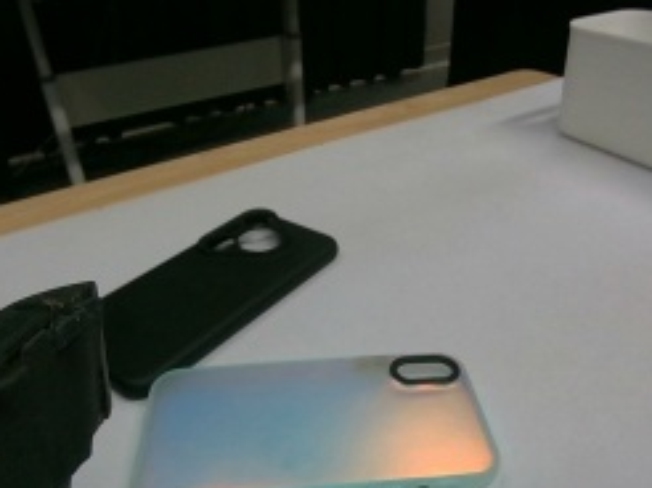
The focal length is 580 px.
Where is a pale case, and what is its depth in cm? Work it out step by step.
Location: (314, 433)
Edges: (138, 445), (485, 422)
Apparent size = sqrt((485 - 138)**2 + (445 - 422)**2) = 348 px
Real size ~ 14.7 cm
Depth = focal length * real size / apparent size = 580 * 14.7 / 348 = 24.5 cm
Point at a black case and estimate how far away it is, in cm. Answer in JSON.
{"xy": [213, 293], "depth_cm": 32.4}
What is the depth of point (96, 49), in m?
1.732
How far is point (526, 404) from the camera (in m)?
0.265
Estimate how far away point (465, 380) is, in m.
0.268
